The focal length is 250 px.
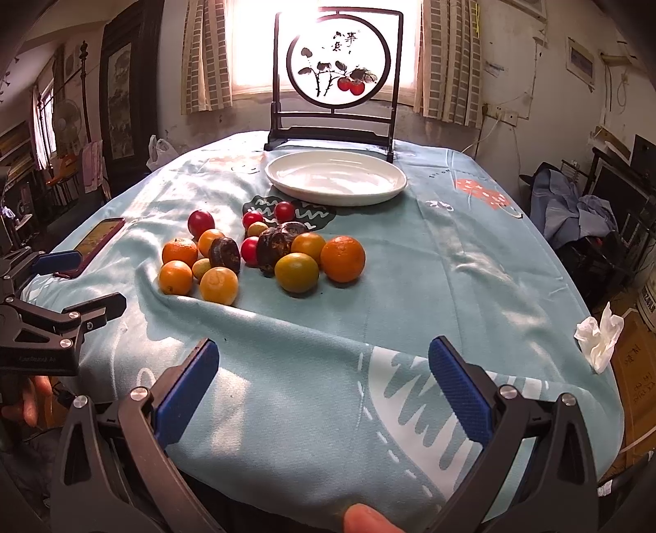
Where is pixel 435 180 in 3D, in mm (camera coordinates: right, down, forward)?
(241, -190, 490)

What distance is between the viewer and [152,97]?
3.664 ft

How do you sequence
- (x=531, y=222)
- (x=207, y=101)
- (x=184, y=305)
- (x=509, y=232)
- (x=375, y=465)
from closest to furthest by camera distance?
1. (x=375, y=465)
2. (x=184, y=305)
3. (x=509, y=232)
4. (x=531, y=222)
5. (x=207, y=101)

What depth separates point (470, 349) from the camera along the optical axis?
0.616 feet

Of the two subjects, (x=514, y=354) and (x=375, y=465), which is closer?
(x=375, y=465)

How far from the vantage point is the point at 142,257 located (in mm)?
277

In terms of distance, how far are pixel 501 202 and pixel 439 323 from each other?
417 mm

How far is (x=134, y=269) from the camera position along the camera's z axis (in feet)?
0.855

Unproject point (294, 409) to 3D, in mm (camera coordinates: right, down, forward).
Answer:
(-20, 92, 144)

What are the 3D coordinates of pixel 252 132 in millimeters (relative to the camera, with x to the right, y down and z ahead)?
(-284, -531, 862)

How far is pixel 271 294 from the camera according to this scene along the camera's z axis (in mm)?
242

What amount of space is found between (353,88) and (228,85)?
3.063 ft

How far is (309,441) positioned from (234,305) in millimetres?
145

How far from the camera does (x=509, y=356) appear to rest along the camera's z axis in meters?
0.175

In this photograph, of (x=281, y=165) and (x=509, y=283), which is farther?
(x=281, y=165)

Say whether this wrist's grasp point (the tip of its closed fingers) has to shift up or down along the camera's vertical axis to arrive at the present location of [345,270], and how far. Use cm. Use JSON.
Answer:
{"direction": "up", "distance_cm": 3.4}

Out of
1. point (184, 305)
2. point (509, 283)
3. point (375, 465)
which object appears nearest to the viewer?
point (375, 465)

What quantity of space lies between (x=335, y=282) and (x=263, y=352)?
11.0 centimetres

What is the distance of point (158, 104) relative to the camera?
47.19 inches

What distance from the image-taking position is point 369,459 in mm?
119

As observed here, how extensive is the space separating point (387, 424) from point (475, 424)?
0.297ft

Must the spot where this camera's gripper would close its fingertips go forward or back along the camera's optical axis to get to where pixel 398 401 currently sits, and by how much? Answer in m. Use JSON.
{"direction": "forward", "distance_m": 0.019}

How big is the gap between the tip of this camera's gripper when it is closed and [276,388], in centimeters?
6.3

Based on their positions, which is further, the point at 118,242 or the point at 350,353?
the point at 118,242

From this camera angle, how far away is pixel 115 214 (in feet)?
1.232

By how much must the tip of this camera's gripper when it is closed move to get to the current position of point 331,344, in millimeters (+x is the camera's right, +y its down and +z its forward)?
(3, 18, 44)

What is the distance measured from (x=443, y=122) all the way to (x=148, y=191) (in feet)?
4.274
